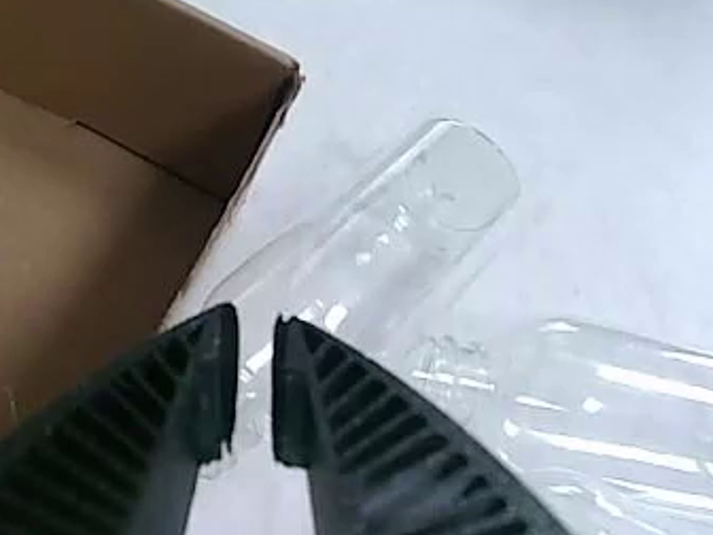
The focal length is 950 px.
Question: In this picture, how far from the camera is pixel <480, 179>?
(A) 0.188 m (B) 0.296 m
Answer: (B) 0.296 m

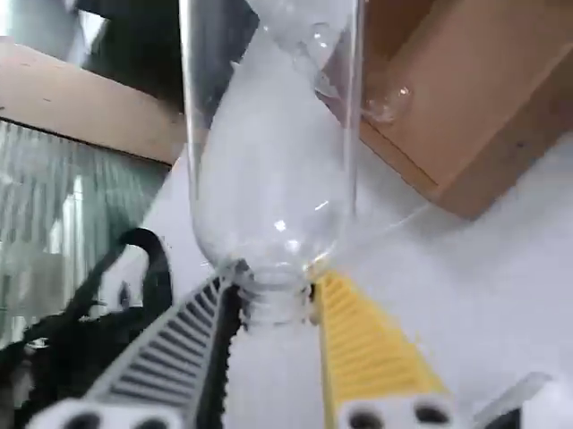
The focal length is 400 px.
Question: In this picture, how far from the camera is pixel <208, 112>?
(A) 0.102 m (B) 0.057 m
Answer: (A) 0.102 m

